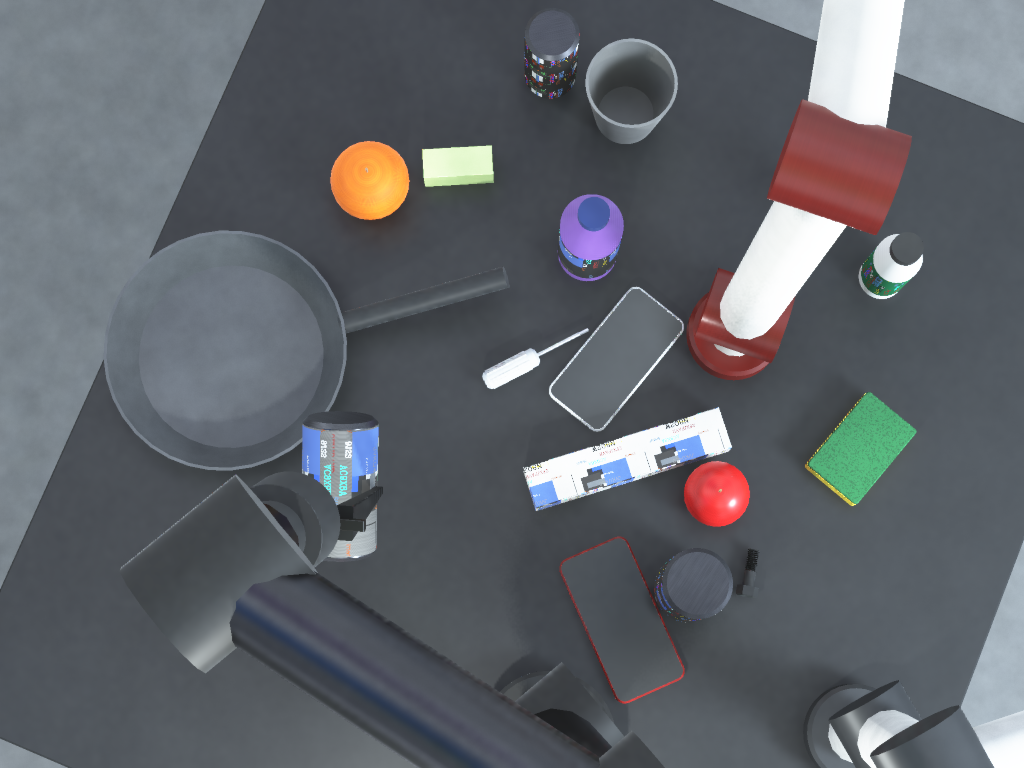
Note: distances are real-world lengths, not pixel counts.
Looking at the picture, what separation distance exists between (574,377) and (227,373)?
1.143 feet

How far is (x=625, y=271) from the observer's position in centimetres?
200.3

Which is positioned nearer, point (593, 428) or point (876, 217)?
point (876, 217)

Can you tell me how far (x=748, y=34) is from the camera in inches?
80.27

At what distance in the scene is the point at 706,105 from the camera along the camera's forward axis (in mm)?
2028

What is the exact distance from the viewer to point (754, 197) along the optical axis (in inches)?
79.28

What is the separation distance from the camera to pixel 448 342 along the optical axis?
1993 mm

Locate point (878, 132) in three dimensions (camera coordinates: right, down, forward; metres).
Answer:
(0.242, -0.166, 1.307)

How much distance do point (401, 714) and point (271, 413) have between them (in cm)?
65.4

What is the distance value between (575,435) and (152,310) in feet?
1.459

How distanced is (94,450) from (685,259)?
62.5cm

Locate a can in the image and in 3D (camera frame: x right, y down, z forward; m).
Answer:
(551, 52), at (0.038, -0.318, 1.898)

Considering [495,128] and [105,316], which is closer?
[495,128]

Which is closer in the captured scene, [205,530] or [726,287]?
[205,530]

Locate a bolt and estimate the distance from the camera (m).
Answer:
[749,576], 1.943 m

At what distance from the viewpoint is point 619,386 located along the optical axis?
1.978m

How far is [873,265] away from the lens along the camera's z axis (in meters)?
1.921

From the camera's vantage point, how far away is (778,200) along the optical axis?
52.18 inches

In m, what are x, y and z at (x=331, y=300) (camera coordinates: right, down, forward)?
(-0.179, -0.083, 1.957)
